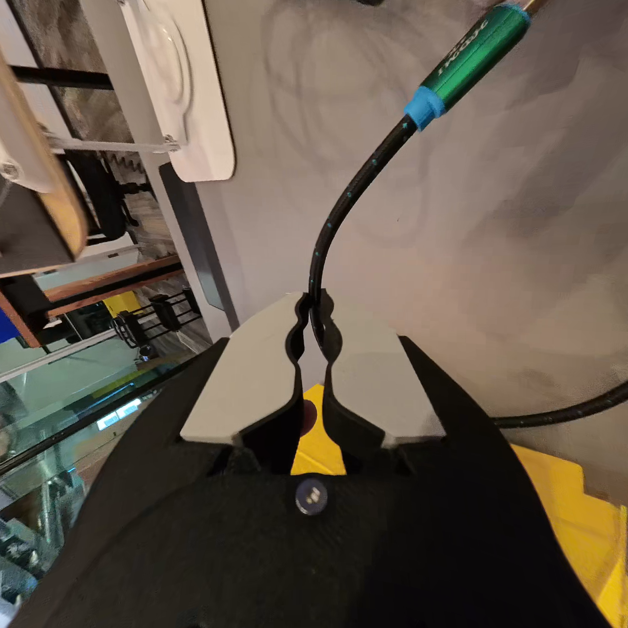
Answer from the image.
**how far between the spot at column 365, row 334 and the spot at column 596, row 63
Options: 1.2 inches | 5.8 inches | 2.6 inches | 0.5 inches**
5.8 inches

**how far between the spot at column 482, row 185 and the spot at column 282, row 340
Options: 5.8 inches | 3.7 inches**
5.8 inches

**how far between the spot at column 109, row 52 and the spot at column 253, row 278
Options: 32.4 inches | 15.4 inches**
15.4 inches

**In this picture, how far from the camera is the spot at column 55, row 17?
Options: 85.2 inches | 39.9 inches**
85.2 inches

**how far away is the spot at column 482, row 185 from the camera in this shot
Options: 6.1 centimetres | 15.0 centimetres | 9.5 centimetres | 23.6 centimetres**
15.0 centimetres

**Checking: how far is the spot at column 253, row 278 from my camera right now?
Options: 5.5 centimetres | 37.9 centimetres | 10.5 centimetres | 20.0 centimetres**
37.9 centimetres

